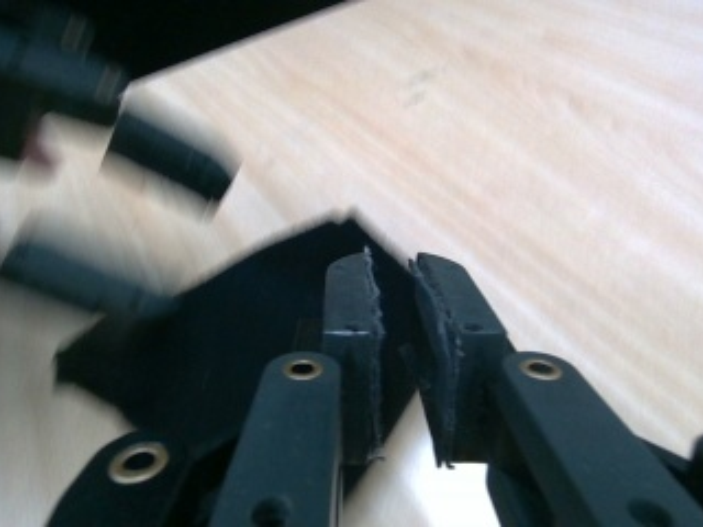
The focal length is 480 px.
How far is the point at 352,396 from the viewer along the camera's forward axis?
76 millimetres

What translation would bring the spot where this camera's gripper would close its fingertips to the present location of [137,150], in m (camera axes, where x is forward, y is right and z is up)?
(0.044, -0.079, 0.044)

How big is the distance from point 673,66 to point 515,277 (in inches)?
7.83

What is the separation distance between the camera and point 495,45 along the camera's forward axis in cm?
33.3

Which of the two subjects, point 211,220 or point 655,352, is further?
point 211,220

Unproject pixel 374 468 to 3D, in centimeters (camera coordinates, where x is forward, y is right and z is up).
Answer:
(15.4, 0.7, -6.6)

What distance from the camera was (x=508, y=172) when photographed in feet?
0.796

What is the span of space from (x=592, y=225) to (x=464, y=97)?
0.407 ft

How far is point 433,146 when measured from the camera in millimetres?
265

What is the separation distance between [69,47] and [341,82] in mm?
201

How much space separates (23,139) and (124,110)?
0.033 m

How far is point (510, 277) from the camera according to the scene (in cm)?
19.9

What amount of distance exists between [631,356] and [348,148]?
0.580 feet

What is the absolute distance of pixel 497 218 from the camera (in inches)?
8.74

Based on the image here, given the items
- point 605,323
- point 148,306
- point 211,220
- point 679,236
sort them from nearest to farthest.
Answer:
point 148,306 < point 605,323 < point 679,236 < point 211,220

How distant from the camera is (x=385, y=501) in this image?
0.148 meters

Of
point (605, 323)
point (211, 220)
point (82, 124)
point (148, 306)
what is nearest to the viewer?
point (148, 306)

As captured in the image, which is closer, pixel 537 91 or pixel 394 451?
pixel 394 451

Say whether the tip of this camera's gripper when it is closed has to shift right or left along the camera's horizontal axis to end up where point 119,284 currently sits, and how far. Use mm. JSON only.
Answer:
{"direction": "left", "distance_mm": 66}

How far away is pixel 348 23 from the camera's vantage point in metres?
0.390

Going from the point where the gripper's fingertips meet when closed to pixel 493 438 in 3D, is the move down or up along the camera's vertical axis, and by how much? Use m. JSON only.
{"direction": "down", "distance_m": 0.021}

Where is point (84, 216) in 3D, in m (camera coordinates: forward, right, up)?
(0.265, -0.149, 0.026)

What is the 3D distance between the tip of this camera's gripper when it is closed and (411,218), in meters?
0.122

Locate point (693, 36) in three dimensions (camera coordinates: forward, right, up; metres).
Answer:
(0.307, 0.221, 0.147)

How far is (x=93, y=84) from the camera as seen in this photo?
14.6 centimetres

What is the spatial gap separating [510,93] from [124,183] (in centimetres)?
23.8
